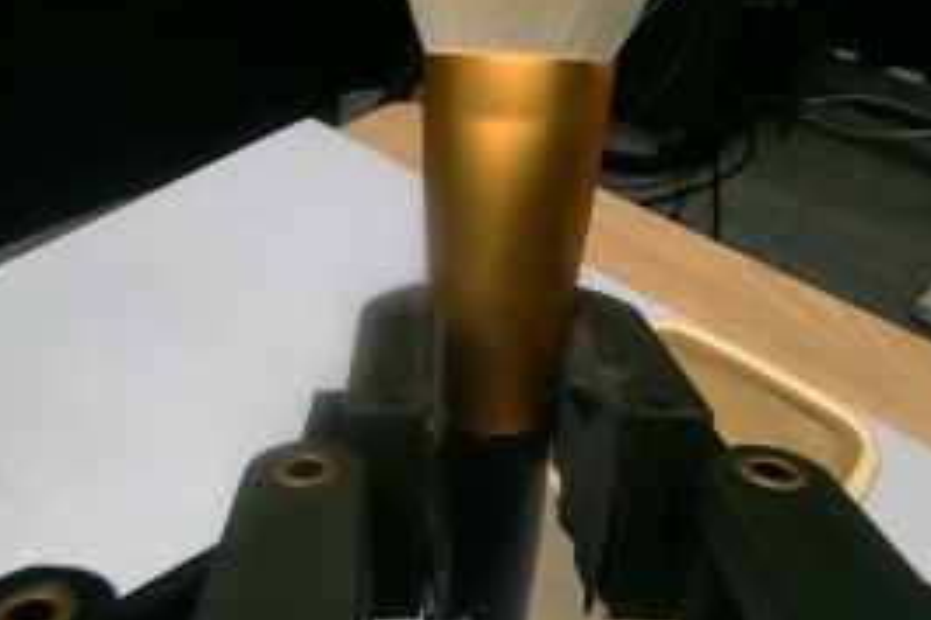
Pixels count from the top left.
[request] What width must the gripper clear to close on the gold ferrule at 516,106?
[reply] roughly 0.6 in
